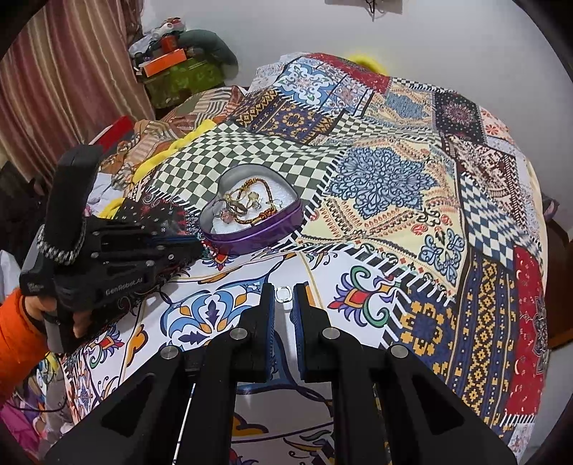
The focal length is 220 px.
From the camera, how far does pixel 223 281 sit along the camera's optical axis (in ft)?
0.568

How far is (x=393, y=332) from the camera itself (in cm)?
12.3

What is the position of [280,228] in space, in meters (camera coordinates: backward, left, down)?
(-0.209, -0.002, -0.008)

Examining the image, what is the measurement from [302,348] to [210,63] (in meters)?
1.767

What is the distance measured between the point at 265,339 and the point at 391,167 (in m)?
0.255

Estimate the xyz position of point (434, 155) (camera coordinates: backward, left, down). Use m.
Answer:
(-0.239, -0.219, -0.115)

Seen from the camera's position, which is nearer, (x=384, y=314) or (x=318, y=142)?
(x=384, y=314)

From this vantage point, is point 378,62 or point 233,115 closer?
point 233,115

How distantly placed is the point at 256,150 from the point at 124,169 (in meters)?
0.612

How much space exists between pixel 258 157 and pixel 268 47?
53.15 inches

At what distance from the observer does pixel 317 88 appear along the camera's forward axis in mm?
408

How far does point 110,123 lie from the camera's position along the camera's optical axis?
1.164 metres

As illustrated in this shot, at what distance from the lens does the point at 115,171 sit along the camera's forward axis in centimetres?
62.6

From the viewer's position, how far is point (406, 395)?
0.145ft

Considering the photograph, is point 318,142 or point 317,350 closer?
point 317,350

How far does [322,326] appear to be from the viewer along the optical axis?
0.280 ft

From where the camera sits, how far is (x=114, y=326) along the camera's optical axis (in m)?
0.141

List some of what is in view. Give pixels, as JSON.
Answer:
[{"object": "small silver ring", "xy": [283, 294]}]
